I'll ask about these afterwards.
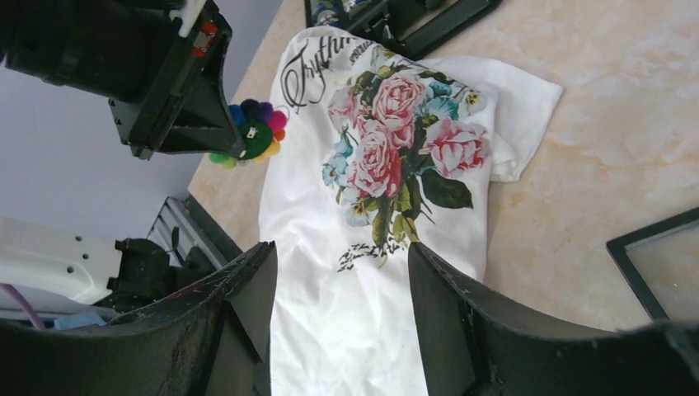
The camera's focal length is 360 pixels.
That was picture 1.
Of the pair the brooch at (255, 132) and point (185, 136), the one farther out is the brooch at (255, 132).
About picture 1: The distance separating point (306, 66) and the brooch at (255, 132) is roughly 14.9 cm.
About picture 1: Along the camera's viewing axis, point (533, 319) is 7.5 cm out.
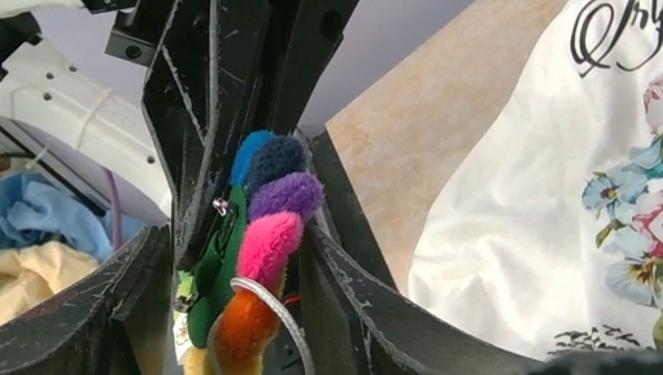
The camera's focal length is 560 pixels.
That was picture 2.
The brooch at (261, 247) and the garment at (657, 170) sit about 33.0 cm from each other.
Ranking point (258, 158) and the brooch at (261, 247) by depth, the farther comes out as point (258, 158).
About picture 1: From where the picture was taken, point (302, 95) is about 41.5 cm away.
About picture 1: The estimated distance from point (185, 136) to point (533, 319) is 25.2 cm.
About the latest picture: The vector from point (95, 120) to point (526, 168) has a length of 34.1 cm.
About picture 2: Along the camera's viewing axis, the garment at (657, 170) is 36.8 cm out.
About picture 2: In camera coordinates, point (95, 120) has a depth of 44.3 cm.
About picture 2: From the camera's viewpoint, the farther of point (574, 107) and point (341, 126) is point (341, 126).
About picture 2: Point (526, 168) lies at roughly 44.2 cm from the camera.
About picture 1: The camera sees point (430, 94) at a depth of 30.8 cm.
